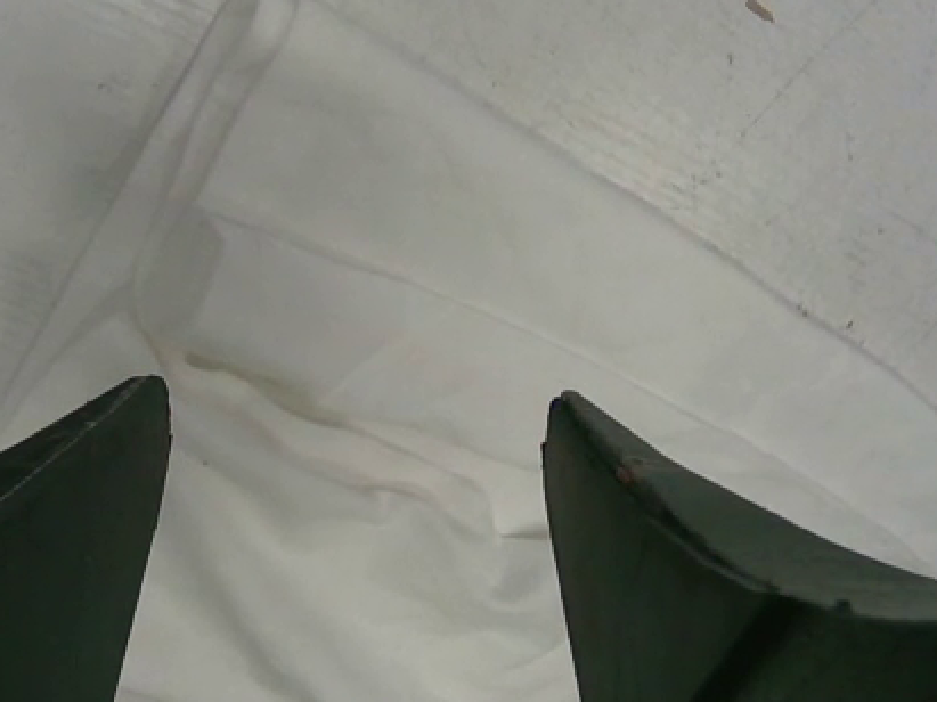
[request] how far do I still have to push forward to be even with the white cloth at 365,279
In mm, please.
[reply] Roughly 88 mm
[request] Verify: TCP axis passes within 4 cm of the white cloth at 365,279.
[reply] No
